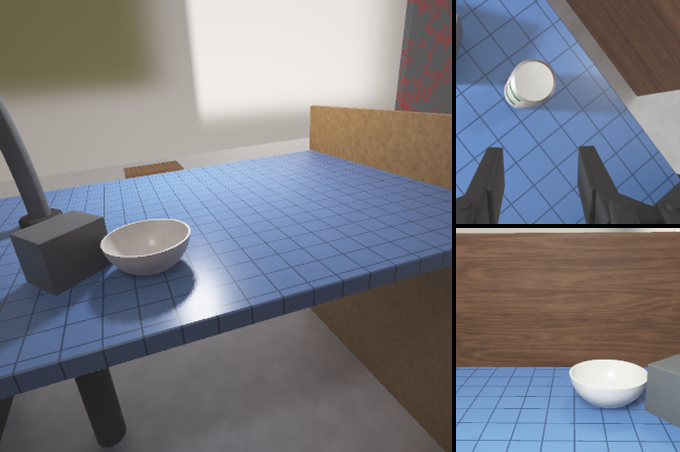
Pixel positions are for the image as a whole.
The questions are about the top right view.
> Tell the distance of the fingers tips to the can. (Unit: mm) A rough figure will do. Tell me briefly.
The can sits 223 mm from the gripper's fingertips.
